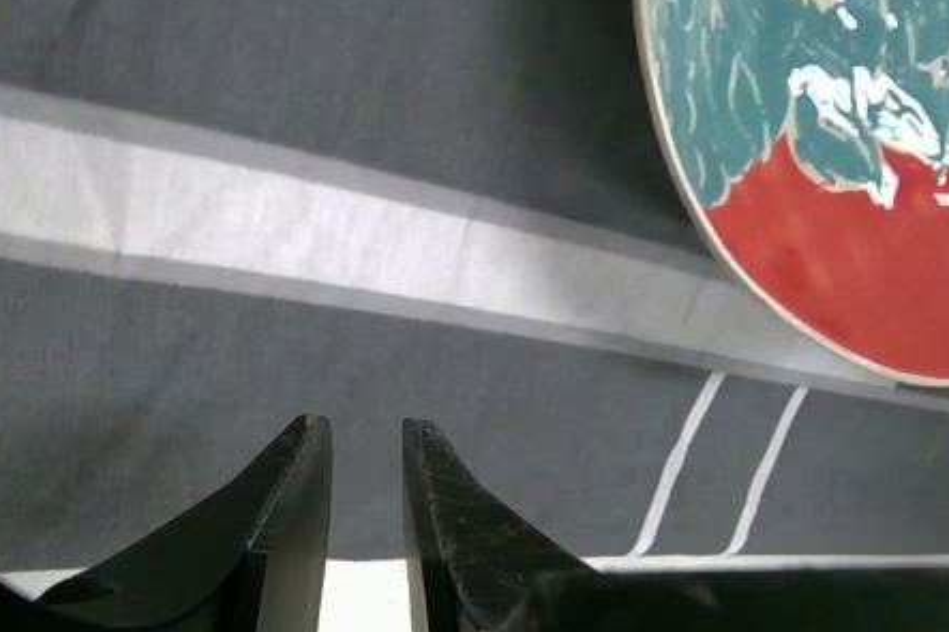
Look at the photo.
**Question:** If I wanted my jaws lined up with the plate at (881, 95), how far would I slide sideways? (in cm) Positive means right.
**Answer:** 15.0

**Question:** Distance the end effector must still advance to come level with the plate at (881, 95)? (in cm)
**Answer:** 12.8

